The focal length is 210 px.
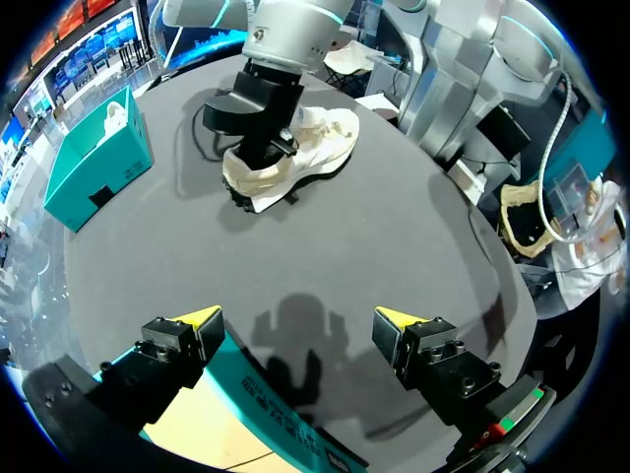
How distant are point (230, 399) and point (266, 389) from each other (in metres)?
0.111

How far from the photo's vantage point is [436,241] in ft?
1.201

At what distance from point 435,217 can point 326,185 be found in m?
0.248

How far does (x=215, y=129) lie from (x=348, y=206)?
265 mm

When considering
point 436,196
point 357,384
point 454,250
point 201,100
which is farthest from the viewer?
point 201,100

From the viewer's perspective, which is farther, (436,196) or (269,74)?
(436,196)

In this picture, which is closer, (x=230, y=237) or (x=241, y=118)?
(x=241, y=118)

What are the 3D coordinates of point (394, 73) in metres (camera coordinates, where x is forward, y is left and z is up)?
(0.877, -0.509, 0.964)

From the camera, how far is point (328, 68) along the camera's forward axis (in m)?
1.530

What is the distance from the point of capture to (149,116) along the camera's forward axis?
0.459m

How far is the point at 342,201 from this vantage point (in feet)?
1.244

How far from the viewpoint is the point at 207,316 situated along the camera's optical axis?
9.0 cm

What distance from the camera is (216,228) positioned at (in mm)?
332

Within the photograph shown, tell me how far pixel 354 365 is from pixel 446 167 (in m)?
0.976

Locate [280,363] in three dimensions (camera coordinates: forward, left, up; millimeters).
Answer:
(257, 41, -182)

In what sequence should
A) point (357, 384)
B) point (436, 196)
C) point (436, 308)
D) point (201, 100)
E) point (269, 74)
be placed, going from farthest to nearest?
point (201, 100) > point (436, 196) > point (436, 308) > point (357, 384) > point (269, 74)

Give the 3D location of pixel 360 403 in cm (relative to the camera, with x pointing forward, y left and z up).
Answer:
(23.7, -8.1, -25.9)

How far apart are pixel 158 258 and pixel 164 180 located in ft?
0.585

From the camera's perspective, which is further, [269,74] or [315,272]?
[315,272]

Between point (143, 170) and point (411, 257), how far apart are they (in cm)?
61.1

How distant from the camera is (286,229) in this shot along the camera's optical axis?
0.345m

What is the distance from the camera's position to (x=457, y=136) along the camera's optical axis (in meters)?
0.624

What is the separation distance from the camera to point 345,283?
1.042 feet
